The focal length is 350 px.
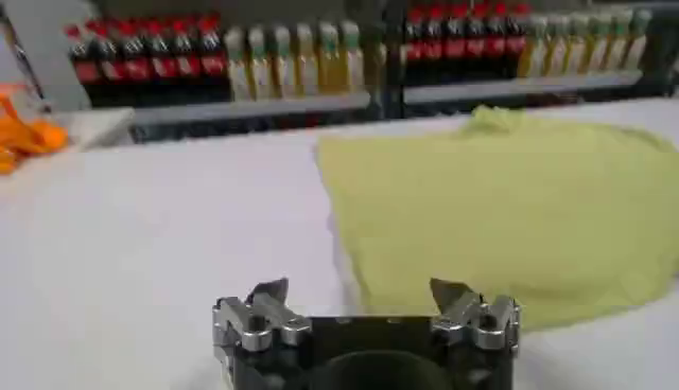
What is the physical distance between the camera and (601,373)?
21.9 centimetres

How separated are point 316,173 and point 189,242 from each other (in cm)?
19.6

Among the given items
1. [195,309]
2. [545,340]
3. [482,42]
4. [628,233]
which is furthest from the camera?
[482,42]

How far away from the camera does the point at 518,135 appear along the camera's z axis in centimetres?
58.6

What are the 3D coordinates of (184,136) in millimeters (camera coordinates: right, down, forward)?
(-552, -223, 1233)

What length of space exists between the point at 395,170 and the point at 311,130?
0.710ft

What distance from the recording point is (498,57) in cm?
116.5

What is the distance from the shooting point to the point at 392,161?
1.677 ft

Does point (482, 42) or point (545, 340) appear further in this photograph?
point (482, 42)

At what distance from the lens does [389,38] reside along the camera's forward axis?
975 mm

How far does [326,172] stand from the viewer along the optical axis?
48.9 centimetres

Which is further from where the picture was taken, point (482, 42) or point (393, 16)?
point (482, 42)

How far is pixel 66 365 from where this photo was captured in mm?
237

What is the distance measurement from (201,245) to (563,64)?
135.2 cm

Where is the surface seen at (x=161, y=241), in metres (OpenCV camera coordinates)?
(-0.185, 0.043, 0.360)

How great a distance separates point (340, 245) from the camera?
34.5cm

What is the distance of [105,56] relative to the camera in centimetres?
98.2

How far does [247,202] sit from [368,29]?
83.8 centimetres

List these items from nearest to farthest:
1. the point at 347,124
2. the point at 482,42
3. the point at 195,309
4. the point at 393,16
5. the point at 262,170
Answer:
the point at 195,309 → the point at 262,170 → the point at 393,16 → the point at 482,42 → the point at 347,124

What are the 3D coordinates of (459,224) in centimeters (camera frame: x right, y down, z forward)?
(12.6, 2.6, 37.0)

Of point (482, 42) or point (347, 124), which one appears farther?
point (347, 124)

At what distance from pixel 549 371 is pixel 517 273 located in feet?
0.305

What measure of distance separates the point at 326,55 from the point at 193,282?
941 millimetres
